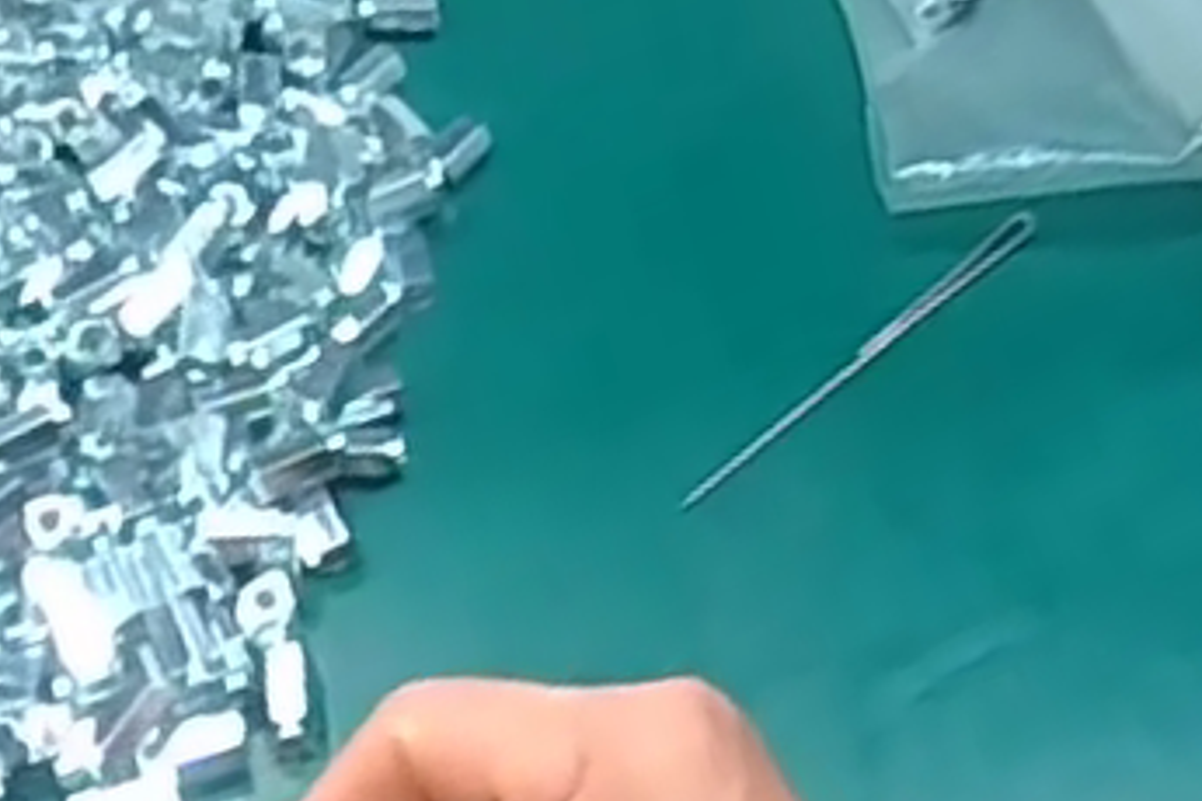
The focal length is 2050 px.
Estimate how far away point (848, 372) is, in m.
0.500
